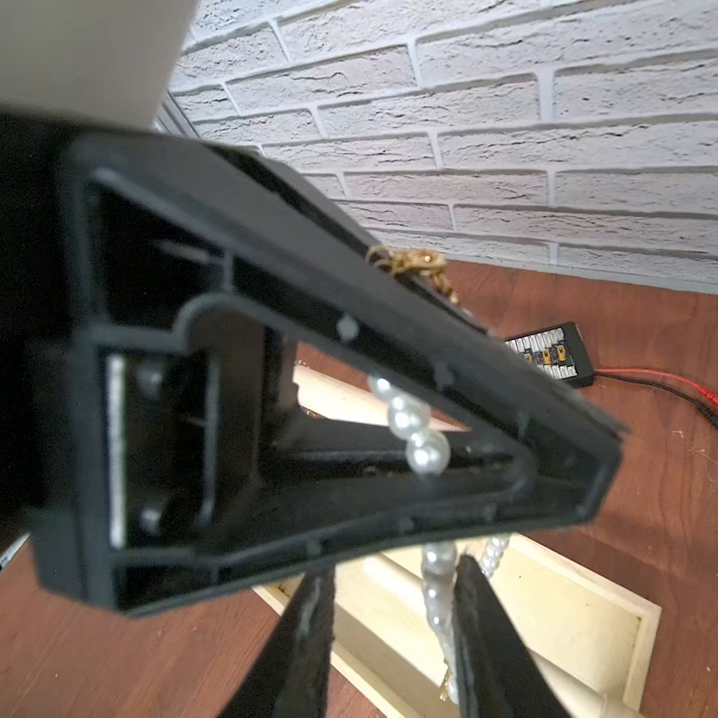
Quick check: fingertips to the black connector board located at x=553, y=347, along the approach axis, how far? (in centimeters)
Roughly 31.9 centimeters.
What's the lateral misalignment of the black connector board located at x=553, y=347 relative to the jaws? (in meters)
Right by 0.163 meters.
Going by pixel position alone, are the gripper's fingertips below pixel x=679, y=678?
No.
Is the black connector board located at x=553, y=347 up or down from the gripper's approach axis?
Down.
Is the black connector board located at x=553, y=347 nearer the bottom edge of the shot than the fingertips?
No.
